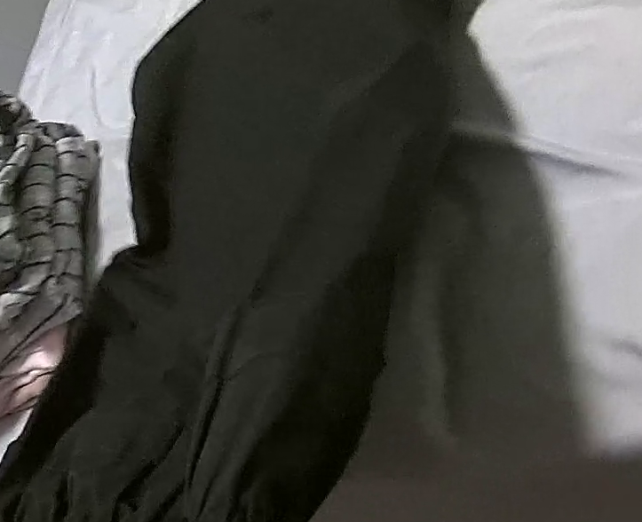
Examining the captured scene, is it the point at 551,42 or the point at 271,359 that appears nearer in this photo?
the point at 271,359

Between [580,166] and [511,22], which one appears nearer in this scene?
[580,166]

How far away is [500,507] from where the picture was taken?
25.2 cm

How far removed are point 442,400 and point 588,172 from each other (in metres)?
0.103

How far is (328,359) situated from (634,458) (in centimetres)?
12.1

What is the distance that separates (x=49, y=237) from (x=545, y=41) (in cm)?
39.2

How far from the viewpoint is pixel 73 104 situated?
737 mm

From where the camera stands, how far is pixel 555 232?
23.5cm

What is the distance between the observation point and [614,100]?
0.232 meters

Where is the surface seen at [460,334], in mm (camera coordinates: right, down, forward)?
(54, 27, 252)

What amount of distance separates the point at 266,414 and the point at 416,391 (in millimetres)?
125

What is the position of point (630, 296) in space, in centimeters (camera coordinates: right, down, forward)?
(10.5, 0.8, 20.7)

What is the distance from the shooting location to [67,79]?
80.4cm

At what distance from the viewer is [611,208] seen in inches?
8.73

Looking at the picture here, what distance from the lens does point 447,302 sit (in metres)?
0.261

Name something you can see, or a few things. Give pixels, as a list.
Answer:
- trousers (285, 209)

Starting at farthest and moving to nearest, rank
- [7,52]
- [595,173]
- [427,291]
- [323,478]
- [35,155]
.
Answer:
1. [7,52]
2. [35,155]
3. [427,291]
4. [595,173]
5. [323,478]

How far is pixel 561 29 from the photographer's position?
0.852ft
